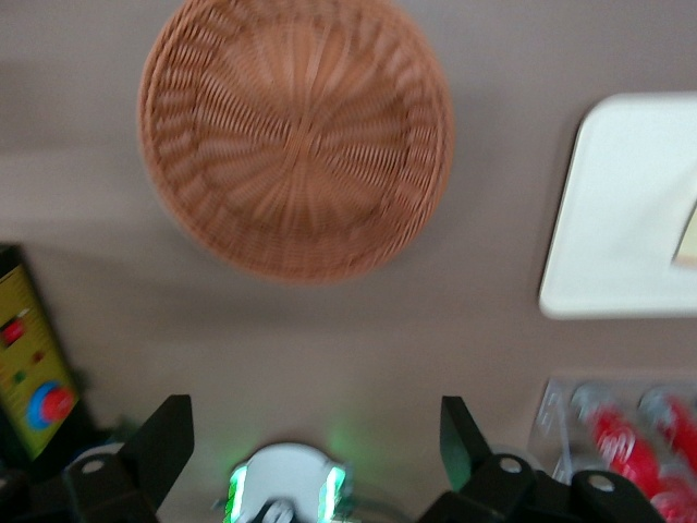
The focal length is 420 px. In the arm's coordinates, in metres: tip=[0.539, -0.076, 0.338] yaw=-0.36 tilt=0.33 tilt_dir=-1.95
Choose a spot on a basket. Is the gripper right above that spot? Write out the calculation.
Basket: at (296, 117)
Going straight down, the gripper lands at: (339, 170)
Gap right in the picture ≈ -0.042 m
Gap up in the picture ≈ 0.055 m
Picture right, in the arm's axes = (cos(yaw), sin(yaw)) = (cos(-0.36), sin(-0.36)) = (0.936, -0.352)
Picture up, in the arm's axes = (-sin(yaw), cos(yaw)) = (0.352, 0.936)
Move = gap right × picture right + gap up × picture up = -0.042 × (0.936, -0.352) + 0.055 × (0.352, 0.936) = (-0.020, 0.066) m
Target = tip + move = (0.539, -0.076) + (-0.020, 0.066) = (0.519, -0.010) m
Length of the move = √((-0.020)² + 0.066²) = 0.069 m
Lined up (within 0.02 m)? 0.069 ≥ 0.02, so no
